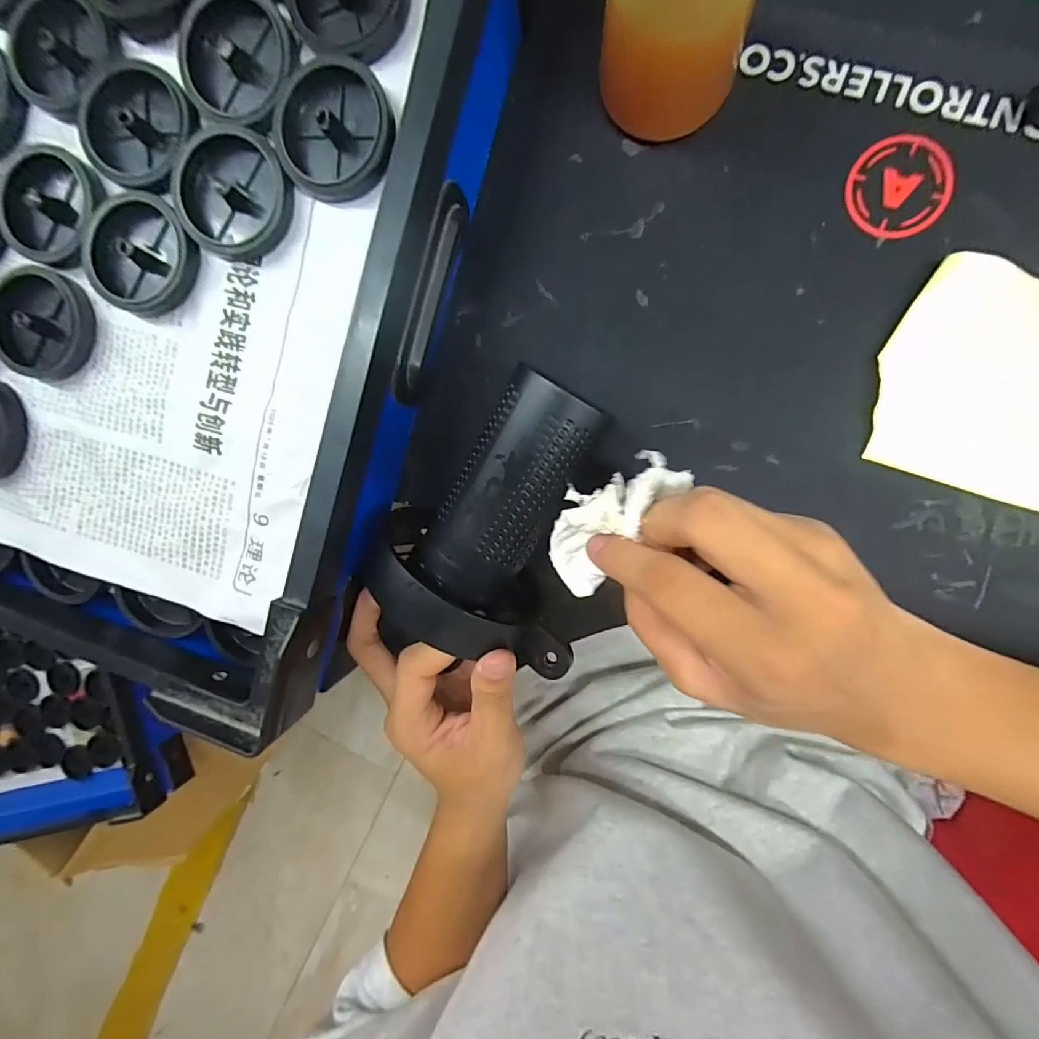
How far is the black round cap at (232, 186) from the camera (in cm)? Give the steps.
Endpoints: (232, 127), (232, 261)
Physical span ≈ 6.1 cm
Span in the image = 261 - 127 = 134 px
Focal length ≈ 480 px
Distance from the camera = focal length * physical span / span in the image = 480 * 6.1 / 134 = 21.9 cm
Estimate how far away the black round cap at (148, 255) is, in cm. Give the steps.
Endpoints: (144, 192), (144, 319)
Physical span ≈ 6.0 cm
Span in the image = 319 - 192 = 127 px
Distance from the camera = focal length * physical span / span in the image = 480 * 6.0 / 127 = 22.7 cm
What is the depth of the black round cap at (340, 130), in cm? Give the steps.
Endpoints: (333, 56), (333, 204)
Physical span ≈ 6.5 cm
Span in the image = 204 - 56 = 148 px
Distance from the camera = focal length * physical span / span in the image = 480 * 6.5 / 148 = 21.1 cm
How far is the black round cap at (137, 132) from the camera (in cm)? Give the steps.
Endpoints: (164, 70), (104, 177)
Physical span ≈ 5.7 cm
Span in the image = sqrt((164 - 104)^2 + (177 - 70)^2) = 123 px
Distance from the camera = focal length * physical span / span in the image = 480 * 5.7 / 123 = 22.2 cm
